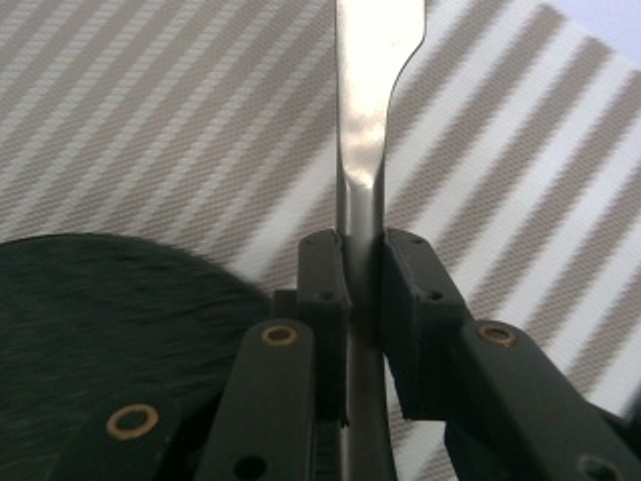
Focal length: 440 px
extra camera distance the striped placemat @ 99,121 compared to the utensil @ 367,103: 7.1 centimetres
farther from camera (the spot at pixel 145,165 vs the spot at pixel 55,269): The spot at pixel 145,165
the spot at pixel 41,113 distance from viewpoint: 16.6 centimetres
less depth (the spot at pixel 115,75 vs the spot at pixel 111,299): The spot at pixel 111,299
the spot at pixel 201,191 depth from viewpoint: 16.5 centimetres
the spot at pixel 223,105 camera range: 16.8 centimetres
